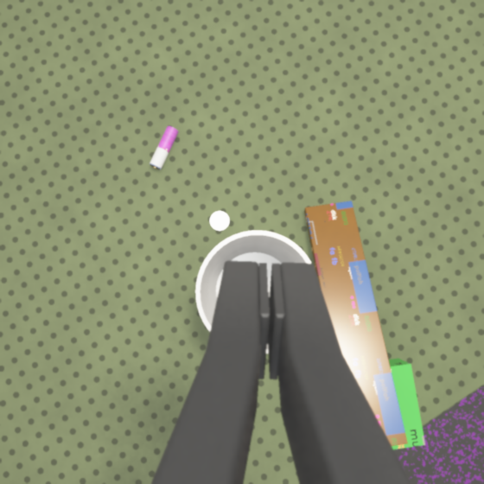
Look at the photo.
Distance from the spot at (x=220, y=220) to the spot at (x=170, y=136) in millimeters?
114
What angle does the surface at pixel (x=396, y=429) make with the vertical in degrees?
78
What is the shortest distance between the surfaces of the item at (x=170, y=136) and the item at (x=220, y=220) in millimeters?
80
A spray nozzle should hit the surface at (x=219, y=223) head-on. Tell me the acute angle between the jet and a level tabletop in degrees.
90
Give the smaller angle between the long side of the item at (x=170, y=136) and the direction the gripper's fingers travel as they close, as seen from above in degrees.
68
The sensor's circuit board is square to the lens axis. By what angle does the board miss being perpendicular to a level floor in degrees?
84
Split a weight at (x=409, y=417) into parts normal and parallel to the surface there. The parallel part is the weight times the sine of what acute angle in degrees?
0
